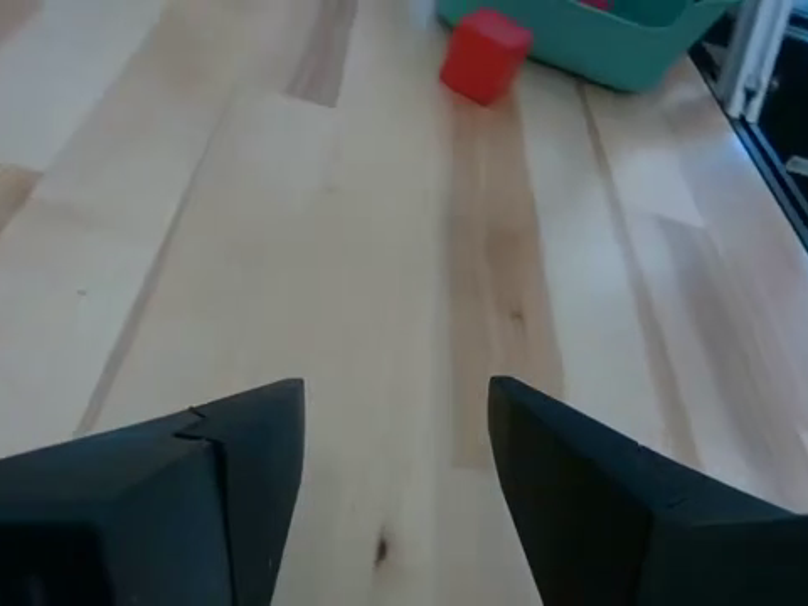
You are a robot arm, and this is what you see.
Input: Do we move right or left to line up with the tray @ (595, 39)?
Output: Hmm, right.
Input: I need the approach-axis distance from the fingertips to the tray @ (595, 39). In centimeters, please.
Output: It's 22.2 cm.
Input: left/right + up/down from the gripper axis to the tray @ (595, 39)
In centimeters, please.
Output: Move 12.0 cm to the right and 9.2 cm up.
